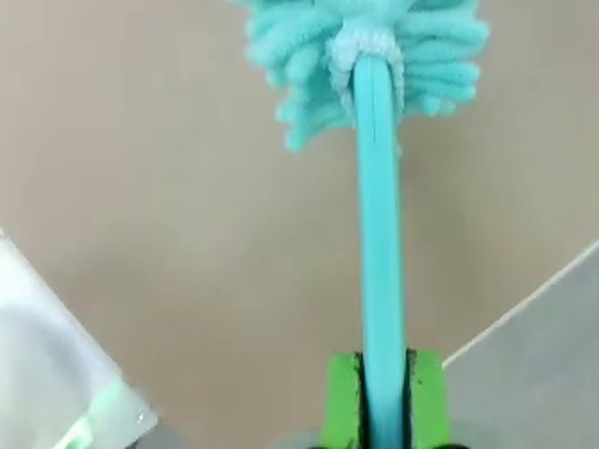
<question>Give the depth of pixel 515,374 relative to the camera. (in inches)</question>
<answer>Approx. 51.8 inches</answer>
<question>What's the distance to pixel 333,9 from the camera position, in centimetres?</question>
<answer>Approx. 15.8 centimetres</answer>
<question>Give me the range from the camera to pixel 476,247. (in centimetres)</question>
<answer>Approx. 41.6 centimetres</answer>
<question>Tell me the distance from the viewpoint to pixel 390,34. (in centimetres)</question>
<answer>Approx. 15.6 centimetres</answer>
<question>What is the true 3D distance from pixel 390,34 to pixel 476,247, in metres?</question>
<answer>Approx. 0.284 metres</answer>
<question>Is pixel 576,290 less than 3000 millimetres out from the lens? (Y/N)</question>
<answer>Y</answer>
